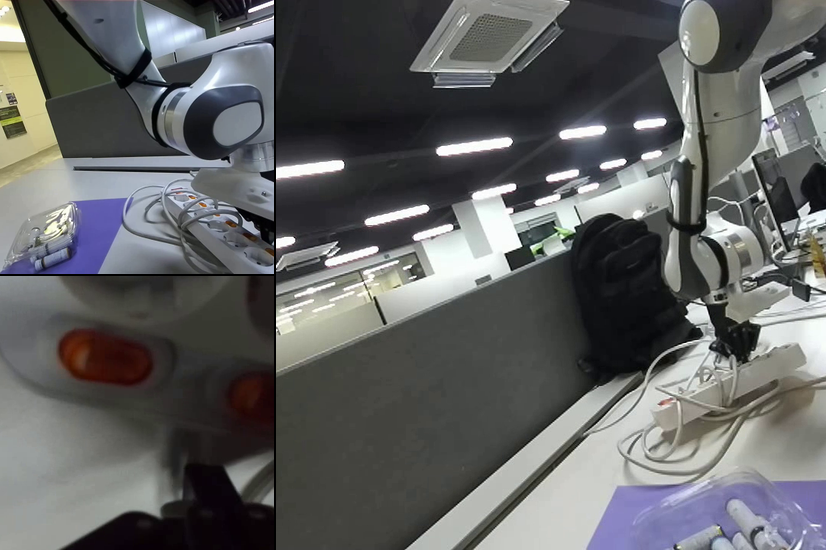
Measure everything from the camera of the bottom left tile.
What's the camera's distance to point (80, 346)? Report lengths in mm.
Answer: In this image, the depth of point (80, 346) is roughly 112 millimetres.
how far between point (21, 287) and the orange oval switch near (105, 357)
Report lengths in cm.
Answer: As the crow flies, point (21, 287) to the orange oval switch near (105, 357) is 2.6 centimetres.
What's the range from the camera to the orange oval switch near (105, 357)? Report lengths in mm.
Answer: Seen from the camera, the orange oval switch near (105, 357) lies at a depth of 113 millimetres.
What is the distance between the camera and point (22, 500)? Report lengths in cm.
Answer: Seen from the camera, point (22, 500) lies at a depth of 18.2 centimetres.
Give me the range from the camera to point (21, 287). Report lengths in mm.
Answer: The distance between the lens and point (21, 287) is 106 millimetres.
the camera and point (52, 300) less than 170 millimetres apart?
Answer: Yep
